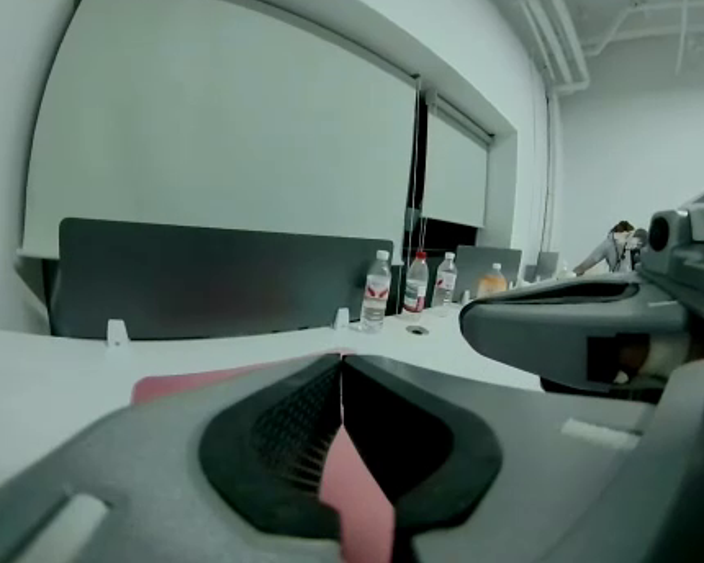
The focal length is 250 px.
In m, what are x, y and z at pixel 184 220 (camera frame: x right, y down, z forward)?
(-0.440, -0.147, 0.555)

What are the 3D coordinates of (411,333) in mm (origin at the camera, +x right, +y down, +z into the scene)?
(174, 153, 727)

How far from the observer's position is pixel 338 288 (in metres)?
0.663

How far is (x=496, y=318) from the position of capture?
104 millimetres

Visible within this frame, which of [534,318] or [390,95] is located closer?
[534,318]

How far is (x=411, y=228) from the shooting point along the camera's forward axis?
3.544 feet

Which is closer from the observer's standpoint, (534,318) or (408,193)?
(534,318)

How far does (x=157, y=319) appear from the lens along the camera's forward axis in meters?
0.438

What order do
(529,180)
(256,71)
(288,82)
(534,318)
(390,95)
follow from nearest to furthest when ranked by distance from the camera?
(534,318) < (256,71) < (288,82) < (390,95) < (529,180)

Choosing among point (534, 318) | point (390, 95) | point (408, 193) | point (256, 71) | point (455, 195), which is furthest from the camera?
point (455, 195)

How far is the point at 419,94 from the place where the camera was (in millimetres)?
989

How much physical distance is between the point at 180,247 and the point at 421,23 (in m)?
1.140

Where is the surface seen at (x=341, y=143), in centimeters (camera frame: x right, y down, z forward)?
(-3.4, -46.8, 75.3)

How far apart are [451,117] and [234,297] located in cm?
137.8

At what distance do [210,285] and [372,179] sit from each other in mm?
670

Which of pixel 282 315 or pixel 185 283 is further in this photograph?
pixel 282 315

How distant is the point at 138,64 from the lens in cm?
34.8

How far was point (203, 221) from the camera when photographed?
0.587m

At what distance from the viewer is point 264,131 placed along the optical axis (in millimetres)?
602

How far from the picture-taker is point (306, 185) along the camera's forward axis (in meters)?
0.729

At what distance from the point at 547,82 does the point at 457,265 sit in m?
2.589

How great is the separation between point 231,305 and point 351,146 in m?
0.645

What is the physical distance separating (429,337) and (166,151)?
34.59 inches
